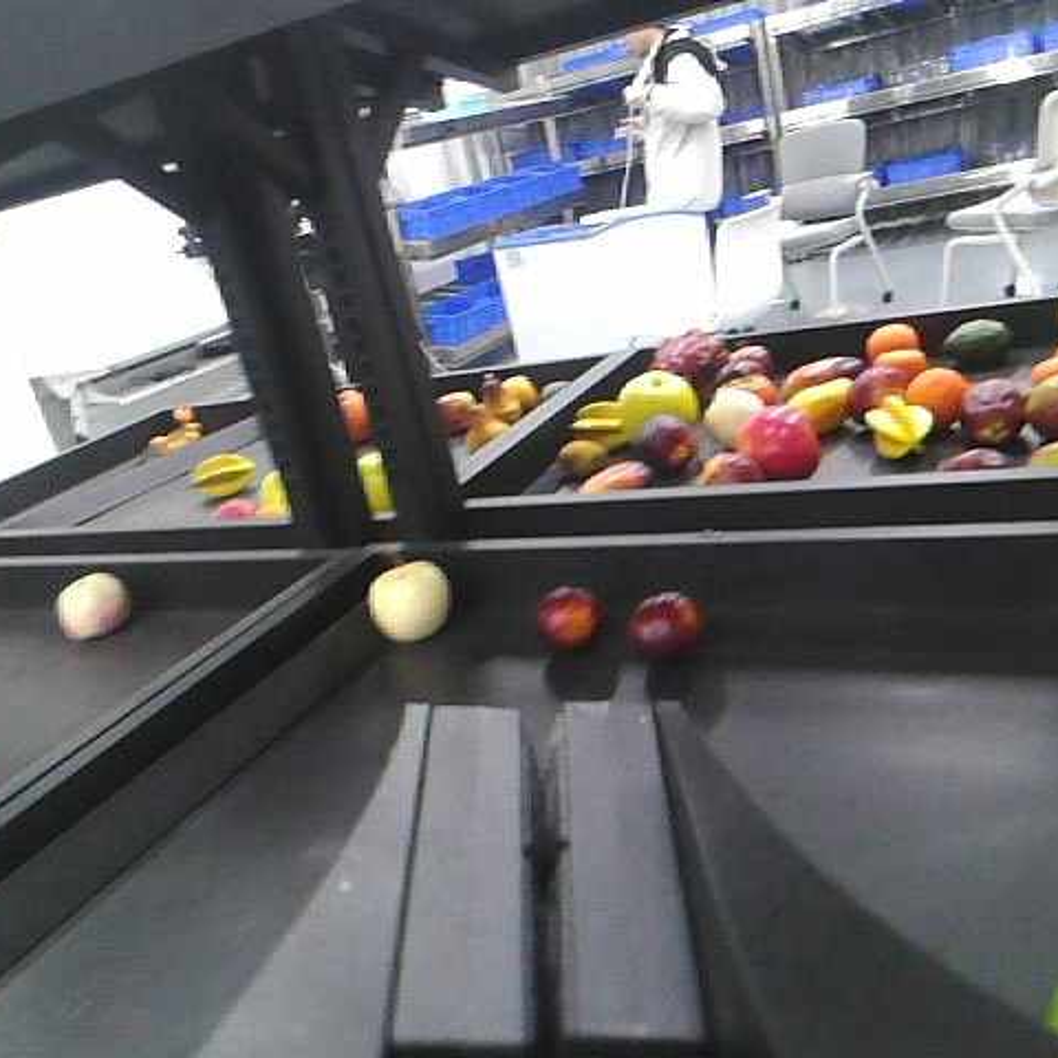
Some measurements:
Distance of the fruit at pixel (x=408, y=596) from the lens? (Unit: millimeters) Roughly is fine. Answer: approximately 1103 mm
What's the actual width across the fruit at pixel (x=408, y=596)? (Unit: millimeters) Roughly is fine. Answer: approximately 85 mm
